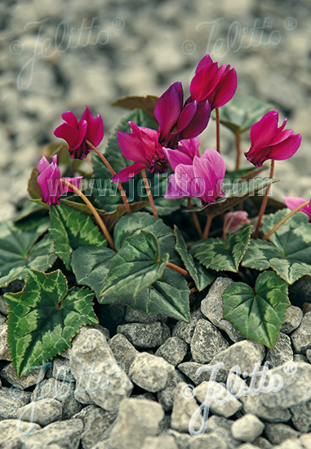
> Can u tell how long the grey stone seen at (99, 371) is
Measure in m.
0.035 m
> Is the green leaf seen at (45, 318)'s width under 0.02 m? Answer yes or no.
No
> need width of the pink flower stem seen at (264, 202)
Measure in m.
0.002 m
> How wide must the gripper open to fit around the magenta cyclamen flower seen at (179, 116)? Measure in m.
0.024 m
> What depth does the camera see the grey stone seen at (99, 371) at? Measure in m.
0.307 m
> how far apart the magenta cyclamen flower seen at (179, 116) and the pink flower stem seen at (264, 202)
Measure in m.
0.065 m
